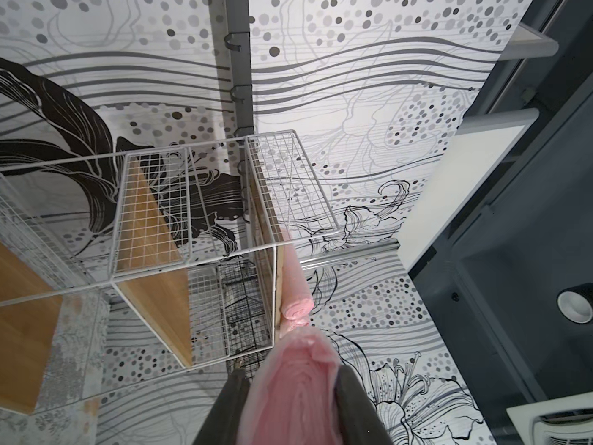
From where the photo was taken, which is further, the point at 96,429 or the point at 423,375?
the point at 423,375

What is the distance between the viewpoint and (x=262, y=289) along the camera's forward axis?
22.19 inches

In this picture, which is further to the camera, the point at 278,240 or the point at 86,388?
the point at 86,388

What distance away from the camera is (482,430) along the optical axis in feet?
2.438

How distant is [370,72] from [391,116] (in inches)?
4.77

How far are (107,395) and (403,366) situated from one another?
793 mm

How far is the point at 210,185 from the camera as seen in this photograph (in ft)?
2.040

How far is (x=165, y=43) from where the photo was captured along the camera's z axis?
395 millimetres

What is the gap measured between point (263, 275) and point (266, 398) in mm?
424

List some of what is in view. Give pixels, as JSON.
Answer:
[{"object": "pink roll", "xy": [293, 410]}]

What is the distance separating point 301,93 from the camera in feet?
1.670

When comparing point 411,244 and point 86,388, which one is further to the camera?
point 411,244

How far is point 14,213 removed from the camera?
1.568 feet

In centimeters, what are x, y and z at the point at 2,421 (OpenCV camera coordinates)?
(-42.4, 26.7, 40.1)

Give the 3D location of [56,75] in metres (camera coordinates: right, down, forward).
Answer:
(-0.336, -0.193, 0.384)

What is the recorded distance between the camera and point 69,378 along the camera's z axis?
56.1 centimetres

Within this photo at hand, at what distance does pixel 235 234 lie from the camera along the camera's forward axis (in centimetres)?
77.1

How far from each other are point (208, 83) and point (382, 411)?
0.812 meters
